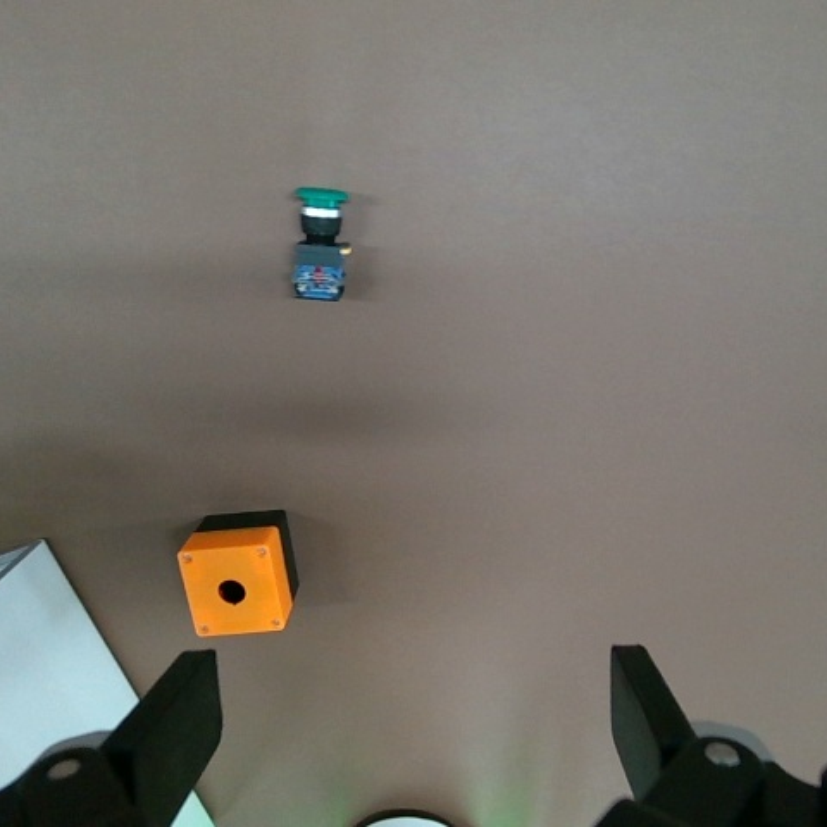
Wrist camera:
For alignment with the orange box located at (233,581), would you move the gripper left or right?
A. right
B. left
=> B. left
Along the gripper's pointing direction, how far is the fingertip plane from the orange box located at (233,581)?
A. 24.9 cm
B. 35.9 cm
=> B. 35.9 cm
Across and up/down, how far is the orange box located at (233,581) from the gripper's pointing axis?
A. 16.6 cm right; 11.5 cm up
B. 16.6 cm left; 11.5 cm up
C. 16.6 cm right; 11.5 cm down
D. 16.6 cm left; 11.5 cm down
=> D. 16.6 cm left; 11.5 cm down
